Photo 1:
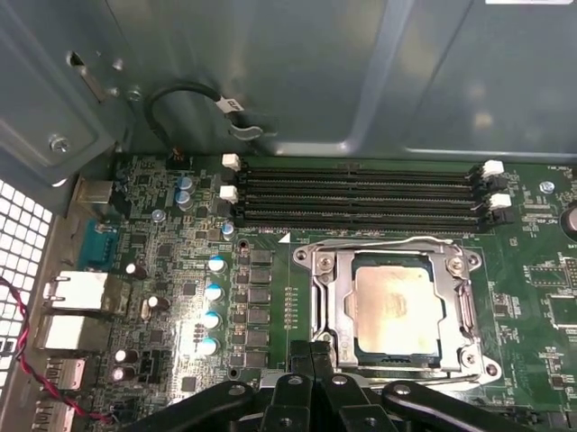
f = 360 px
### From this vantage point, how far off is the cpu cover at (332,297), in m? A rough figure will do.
Depth: 0.18m.

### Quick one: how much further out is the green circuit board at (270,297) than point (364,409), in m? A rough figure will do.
0.10m more distance.

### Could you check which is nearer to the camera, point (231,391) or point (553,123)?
Going with point (231,391).

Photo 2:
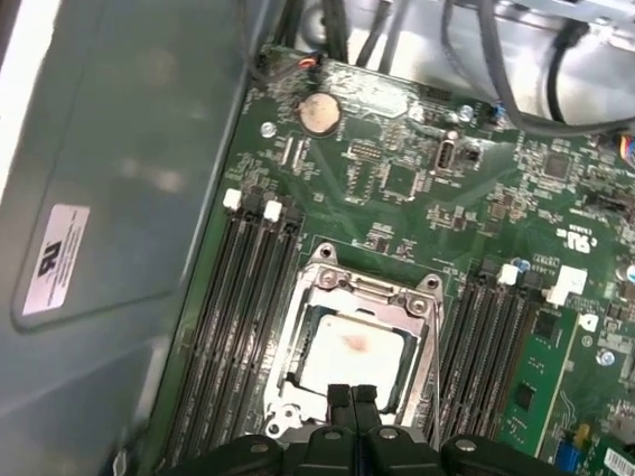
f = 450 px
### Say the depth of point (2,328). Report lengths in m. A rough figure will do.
That's 0.11m.

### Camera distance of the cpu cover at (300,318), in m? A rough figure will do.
The cpu cover at (300,318) sits about 0.22m away.

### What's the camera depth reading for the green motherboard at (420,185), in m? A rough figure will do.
The green motherboard at (420,185) sits about 0.22m away.

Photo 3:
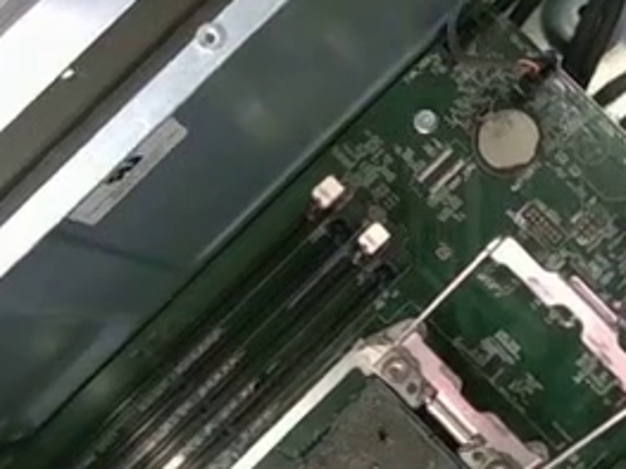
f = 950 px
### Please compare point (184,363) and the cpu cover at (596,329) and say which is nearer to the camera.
The cpu cover at (596,329) is nearer.

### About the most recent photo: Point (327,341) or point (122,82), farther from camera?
Point (327,341), by depth.

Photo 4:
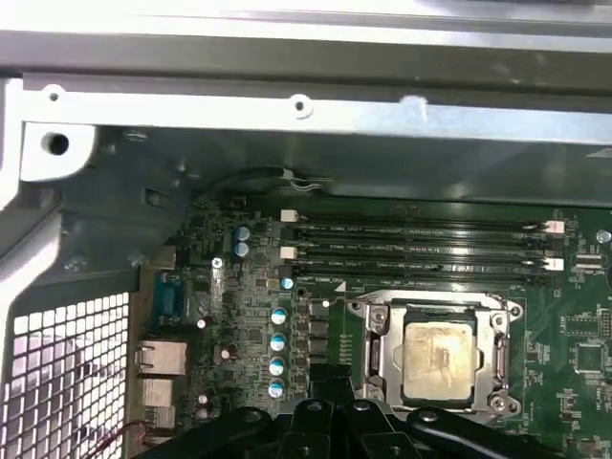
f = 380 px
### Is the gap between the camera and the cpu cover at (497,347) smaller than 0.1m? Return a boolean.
False

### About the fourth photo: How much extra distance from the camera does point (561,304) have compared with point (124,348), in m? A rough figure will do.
Just about 0.04m.

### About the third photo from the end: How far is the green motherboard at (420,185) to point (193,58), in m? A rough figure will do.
Around 0.12m, point to point.

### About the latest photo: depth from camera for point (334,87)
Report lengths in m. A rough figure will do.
Estimated at 0.08m.

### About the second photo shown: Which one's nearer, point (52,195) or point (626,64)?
point (52,195)

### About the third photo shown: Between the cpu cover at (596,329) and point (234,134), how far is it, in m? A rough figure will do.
Best guess: 0.11m.

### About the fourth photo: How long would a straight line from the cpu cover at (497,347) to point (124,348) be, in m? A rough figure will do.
It's about 0.20m.

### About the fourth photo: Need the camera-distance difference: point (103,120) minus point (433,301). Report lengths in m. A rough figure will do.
Just about -0.14m.

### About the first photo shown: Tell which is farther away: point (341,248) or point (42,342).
Point (341,248).

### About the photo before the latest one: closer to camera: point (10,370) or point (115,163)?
It's point (115,163).

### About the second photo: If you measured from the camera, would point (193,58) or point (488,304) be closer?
Point (193,58) is closer.

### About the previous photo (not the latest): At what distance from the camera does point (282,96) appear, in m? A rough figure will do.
Approximately 0.24m.

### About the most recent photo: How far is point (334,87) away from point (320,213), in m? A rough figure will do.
I get 0.15m.

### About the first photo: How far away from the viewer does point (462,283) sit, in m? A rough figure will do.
About 0.19m from the camera.

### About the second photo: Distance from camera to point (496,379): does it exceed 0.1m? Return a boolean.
True

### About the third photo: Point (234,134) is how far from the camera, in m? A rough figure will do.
It's 0.24m away.

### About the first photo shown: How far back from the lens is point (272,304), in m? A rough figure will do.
Point (272,304) sits about 0.19m away.

